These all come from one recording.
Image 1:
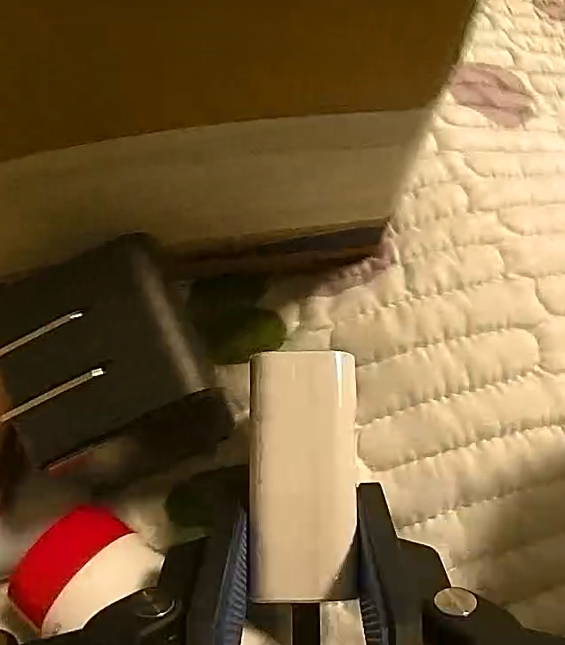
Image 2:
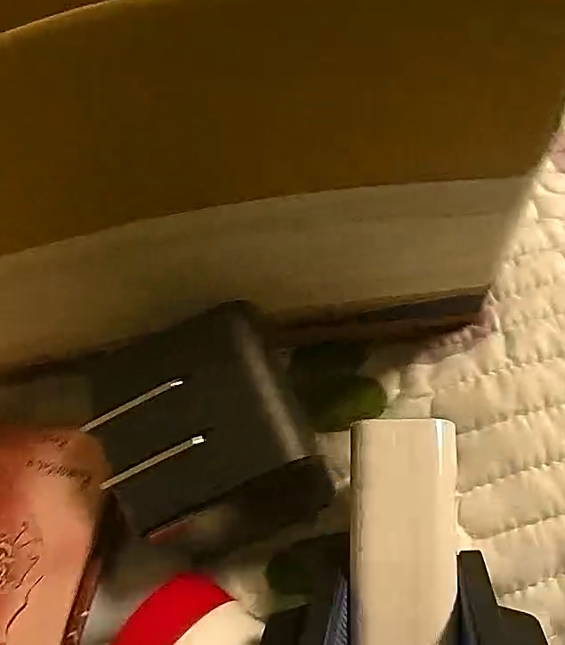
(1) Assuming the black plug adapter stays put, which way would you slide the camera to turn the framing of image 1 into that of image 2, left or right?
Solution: left
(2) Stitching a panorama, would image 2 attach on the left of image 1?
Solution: yes
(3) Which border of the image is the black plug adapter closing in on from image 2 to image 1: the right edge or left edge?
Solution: left edge
